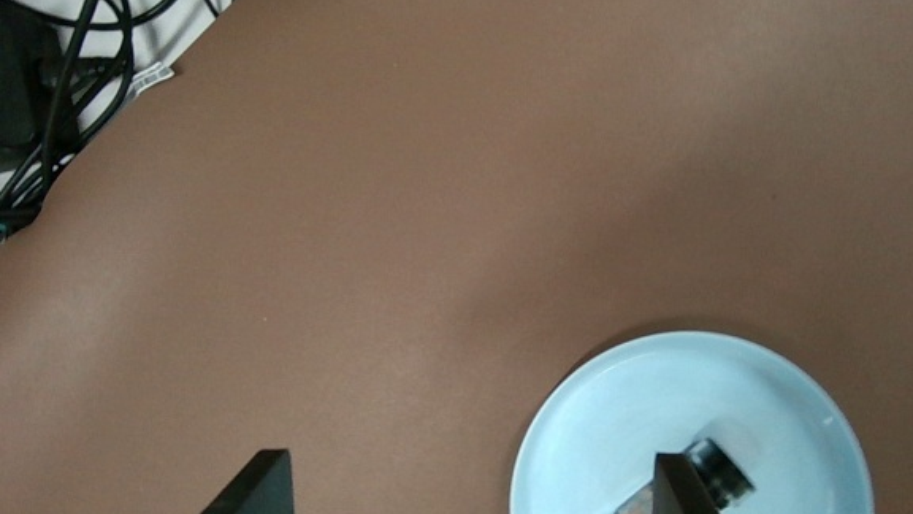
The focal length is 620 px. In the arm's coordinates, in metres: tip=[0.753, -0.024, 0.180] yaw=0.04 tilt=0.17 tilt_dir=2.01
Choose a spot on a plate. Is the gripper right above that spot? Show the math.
Plate: at (603, 438)
Spot straight below the gripper: (516, 387)
Error right in the image ~ 0.047 m
Error up in the image ~ -0.027 m
Image right, in the arm's axes = (cos(yaw), sin(yaw)) = (cos(0.04), sin(0.04)) = (0.999, 0.040)
Image up, in the arm's axes = (-sin(yaw), cos(yaw)) = (-0.040, 0.999)
Move = error right * image right + error up * image up = 0.047 * (0.999, 0.040) + (-0.027) * (-0.040, 0.999) = (0.048, -0.025) m
New position = tip + move = (0.753, -0.024) + (0.048, -0.025) = (0.801, -0.049) m
Distance to move = sqrt(0.048**2 + (-0.025)**2) = 0.054 m
Lined up (within 0.02 m)? 0.054 >= 0.02, so no
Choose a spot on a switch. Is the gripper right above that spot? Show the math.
Switch: at (717, 471)
Spot straight below the gripper: (516, 387)
Error right in the image ~ 0.103 m
Error up in the image ~ -0.040 m
Image right, in the arm's axes = (cos(yaw), sin(yaw)) = (cos(0.04), sin(0.04)) = (0.999, 0.040)
Image up, in the arm's axes = (-sin(yaw), cos(yaw)) = (-0.040, 0.999)
Move = error right * image right + error up * image up = 0.103 * (0.999, 0.040) + (-0.040) * (-0.040, 0.999) = (0.104, -0.036) m
New position = tip + move = (0.753, -0.024) + (0.104, -0.036) = (0.857, -0.060) m
Distance to move = sqrt(0.104**2 + (-0.036)**2) = 0.110 m
Lined up (within 0.02 m)? 0.110 >= 0.02, so no
